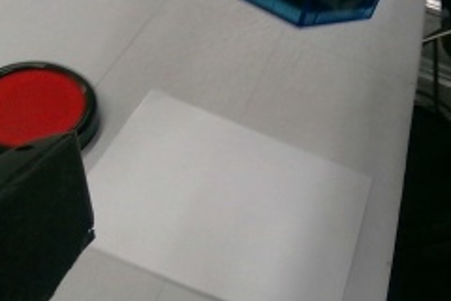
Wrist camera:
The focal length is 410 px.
The estimated length of the paper is 0.147 metres.
Relative to the camera, the paper sits at a depth of 0.222 metres.
